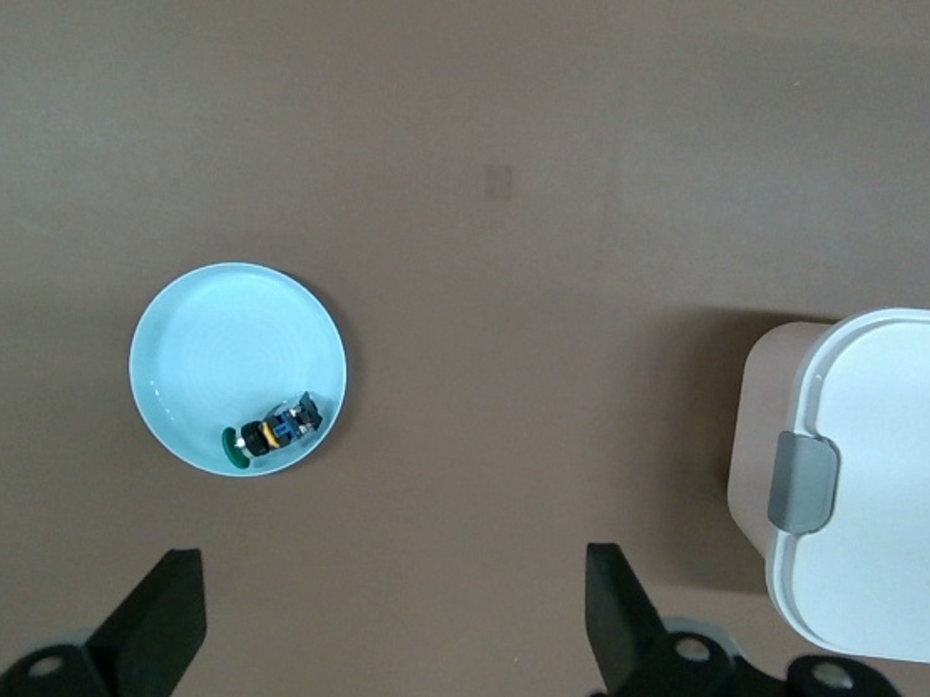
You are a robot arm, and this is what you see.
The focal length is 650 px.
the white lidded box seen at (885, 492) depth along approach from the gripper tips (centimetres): 25
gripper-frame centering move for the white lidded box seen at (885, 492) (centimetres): right by 30, down by 8
